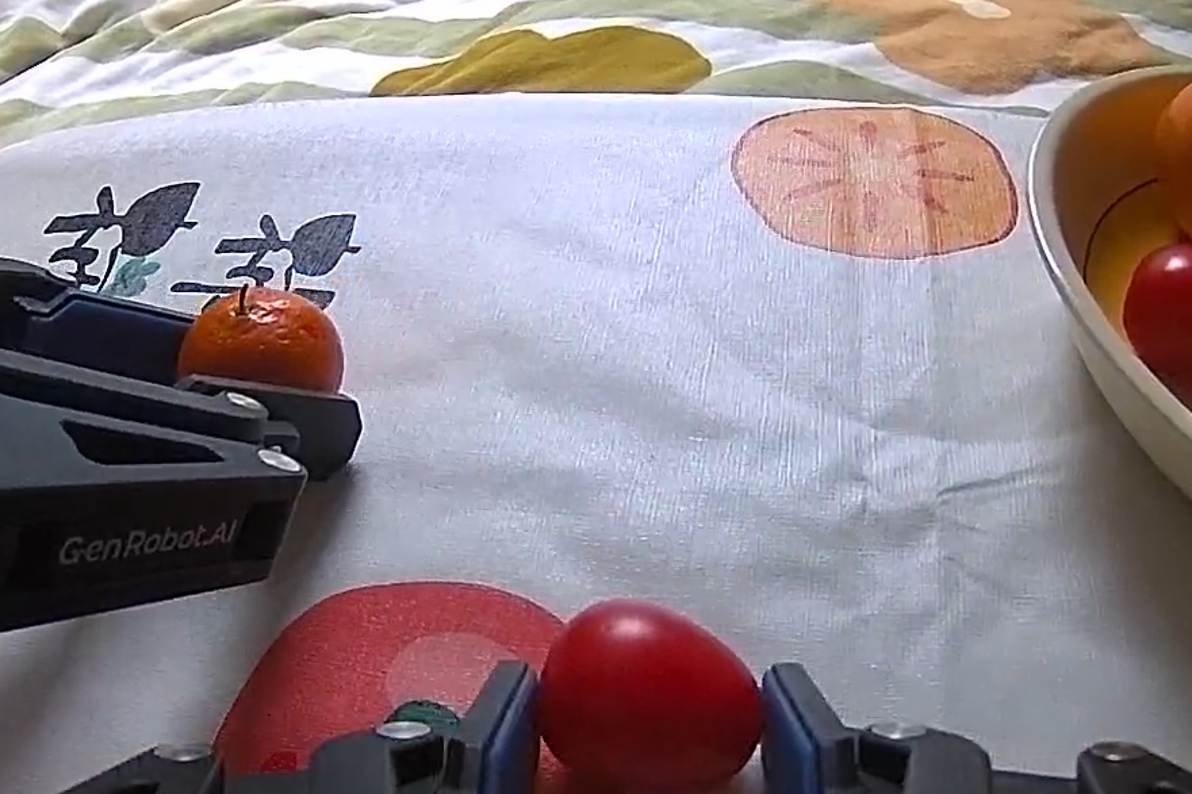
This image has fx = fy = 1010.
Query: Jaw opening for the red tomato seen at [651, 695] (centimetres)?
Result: approximately 3.1 cm
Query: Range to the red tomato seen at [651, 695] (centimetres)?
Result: approximately 13.1 cm
